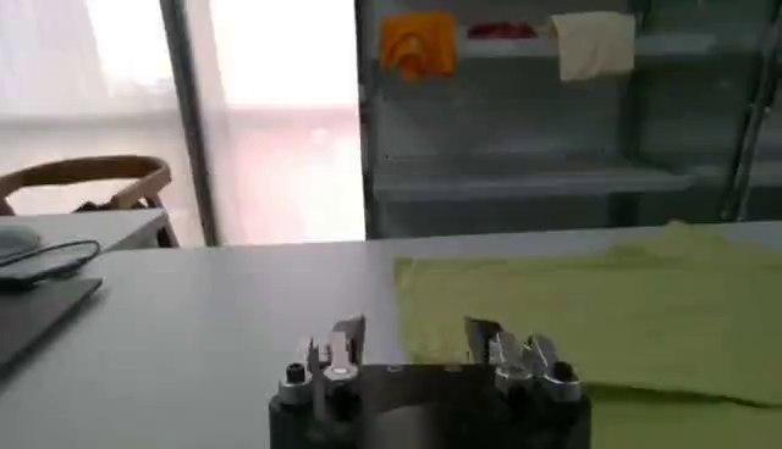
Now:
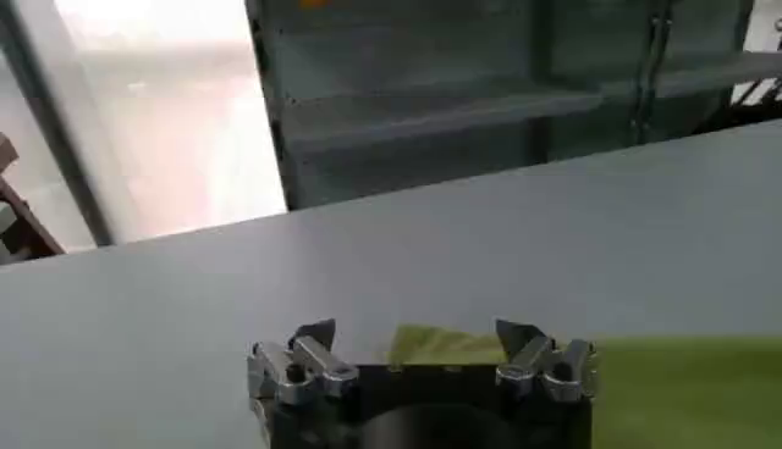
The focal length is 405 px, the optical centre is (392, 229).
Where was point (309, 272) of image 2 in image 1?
[364, 285]
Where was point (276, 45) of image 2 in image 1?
[379, 110]
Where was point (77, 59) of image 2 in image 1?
[226, 112]
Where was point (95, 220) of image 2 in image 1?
[211, 240]
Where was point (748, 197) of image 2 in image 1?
out of view
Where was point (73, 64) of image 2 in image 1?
[223, 115]
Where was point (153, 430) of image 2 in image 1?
[235, 362]
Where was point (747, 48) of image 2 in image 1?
out of view
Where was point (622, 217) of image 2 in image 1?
[649, 281]
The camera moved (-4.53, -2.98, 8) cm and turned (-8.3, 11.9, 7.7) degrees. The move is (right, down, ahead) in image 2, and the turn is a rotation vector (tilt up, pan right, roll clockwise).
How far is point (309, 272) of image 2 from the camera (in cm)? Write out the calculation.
Match in image 1: (364, 285)
Lens distortion: small
Without the rotation = (364, 285) rotated by (8.3, -11.9, -7.7) degrees = (282, 236)
Parallax in y = 236 - 272 = -36 px
Pixels from centre = 236 - 229 = 7 px
Depth = (focal length * move down - pixels from centre * move ahead) / parallax = (405 * (-2.98) - 7 * 8) / (-36) = (-1206.9 - 56) / (-36) = -1262.9 / (-36) = 35.1 cm
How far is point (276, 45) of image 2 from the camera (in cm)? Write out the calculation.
Match in image 1: (379, 110)
Lens distortion: small
Without the rotation = (379, 110) rotated by (8.3, -11.9, -7.7) degrees = (268, 47)
Parallax in x = 268 - 276 = -8 px, too small to triangulate
Depth ~ 116.5 cm
